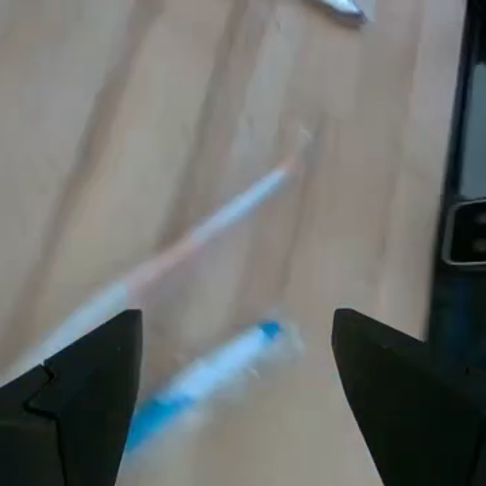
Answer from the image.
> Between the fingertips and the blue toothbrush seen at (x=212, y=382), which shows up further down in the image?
The blue toothbrush seen at (x=212, y=382)
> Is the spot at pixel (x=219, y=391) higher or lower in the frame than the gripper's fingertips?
Lower
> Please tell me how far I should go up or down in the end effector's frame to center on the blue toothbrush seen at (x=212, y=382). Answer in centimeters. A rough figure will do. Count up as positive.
-7
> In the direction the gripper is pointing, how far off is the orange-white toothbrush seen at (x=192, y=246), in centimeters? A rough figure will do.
10
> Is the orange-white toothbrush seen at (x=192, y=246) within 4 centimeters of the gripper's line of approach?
Yes
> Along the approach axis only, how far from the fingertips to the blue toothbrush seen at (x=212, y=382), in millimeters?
69
